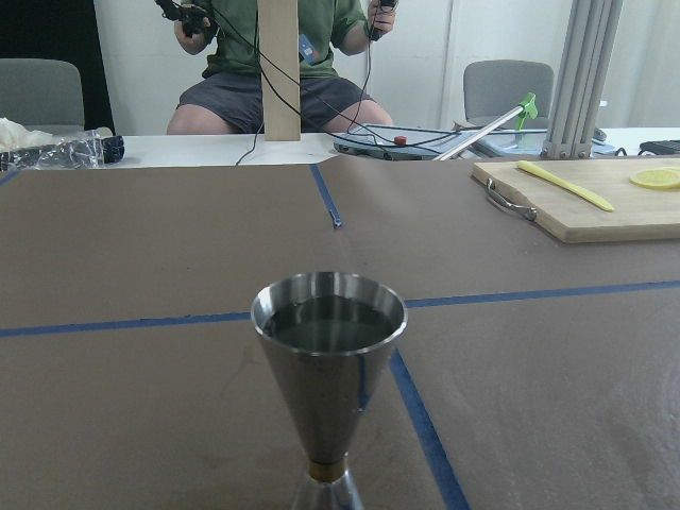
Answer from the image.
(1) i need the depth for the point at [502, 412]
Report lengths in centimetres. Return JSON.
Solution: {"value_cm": 27.4}
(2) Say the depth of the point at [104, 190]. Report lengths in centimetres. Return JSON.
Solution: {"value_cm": 60.3}
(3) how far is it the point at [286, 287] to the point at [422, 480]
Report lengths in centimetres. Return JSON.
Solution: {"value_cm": 13.1}
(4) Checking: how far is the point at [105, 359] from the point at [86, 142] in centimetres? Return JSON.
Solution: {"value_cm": 78.4}
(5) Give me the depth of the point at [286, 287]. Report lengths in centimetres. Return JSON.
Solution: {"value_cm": 16.3}
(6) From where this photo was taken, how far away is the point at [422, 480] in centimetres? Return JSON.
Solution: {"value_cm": 23.3}
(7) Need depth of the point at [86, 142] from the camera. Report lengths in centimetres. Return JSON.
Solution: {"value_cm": 95.5}
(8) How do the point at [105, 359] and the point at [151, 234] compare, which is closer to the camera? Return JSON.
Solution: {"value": "point at [105, 359]"}
